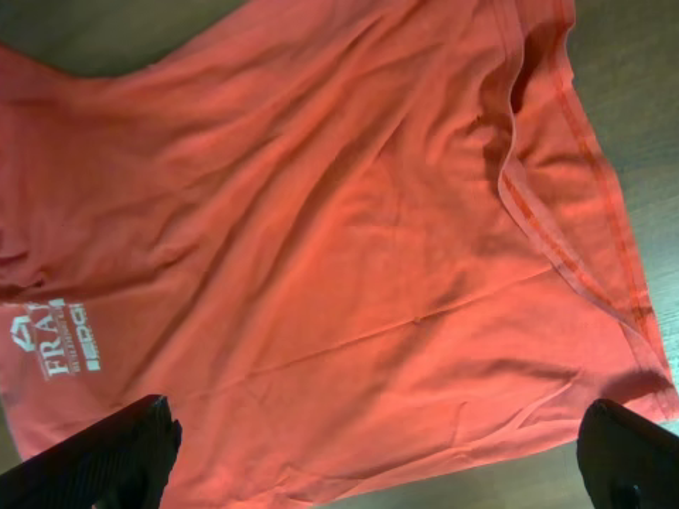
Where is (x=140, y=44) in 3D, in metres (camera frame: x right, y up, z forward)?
(-0.174, 0.185, 0.416)

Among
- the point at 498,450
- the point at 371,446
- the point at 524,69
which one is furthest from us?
the point at 371,446

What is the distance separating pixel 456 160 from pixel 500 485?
291 mm

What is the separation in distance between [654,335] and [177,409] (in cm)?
43.9

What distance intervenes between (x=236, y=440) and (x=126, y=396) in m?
0.124

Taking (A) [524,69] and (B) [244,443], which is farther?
(B) [244,443]

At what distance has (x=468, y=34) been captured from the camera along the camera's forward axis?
0.343 metres

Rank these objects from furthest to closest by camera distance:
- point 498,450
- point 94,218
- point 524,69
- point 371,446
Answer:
point 94,218 > point 371,446 > point 498,450 > point 524,69

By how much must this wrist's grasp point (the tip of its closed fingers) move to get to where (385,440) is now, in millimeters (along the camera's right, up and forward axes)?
(35, -136, 323)

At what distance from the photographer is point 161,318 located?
457 millimetres

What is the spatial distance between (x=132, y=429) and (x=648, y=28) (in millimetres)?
396

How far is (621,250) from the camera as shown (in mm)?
340

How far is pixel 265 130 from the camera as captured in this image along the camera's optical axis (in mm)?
395

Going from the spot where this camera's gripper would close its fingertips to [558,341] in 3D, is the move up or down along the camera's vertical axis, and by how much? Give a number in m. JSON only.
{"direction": "down", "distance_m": 0.037}

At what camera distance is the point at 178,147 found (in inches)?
16.45

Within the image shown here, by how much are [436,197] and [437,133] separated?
0.165ft

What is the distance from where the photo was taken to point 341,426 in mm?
426

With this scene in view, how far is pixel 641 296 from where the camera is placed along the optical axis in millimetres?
342

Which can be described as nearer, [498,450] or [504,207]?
[504,207]

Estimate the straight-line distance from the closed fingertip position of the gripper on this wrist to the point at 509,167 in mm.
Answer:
295

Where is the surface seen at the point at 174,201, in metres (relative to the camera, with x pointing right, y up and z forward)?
(-0.148, 0.048, 0.430)

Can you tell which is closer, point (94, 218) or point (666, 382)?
point (666, 382)

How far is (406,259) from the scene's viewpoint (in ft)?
1.260

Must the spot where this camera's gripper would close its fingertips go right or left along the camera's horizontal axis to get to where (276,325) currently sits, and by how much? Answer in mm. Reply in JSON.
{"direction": "left", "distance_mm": 64}

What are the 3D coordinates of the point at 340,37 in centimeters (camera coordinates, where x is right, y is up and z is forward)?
(0.1, 17.2, 36.4)

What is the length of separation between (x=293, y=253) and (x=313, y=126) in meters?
0.110

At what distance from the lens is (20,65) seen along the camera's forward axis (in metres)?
0.447
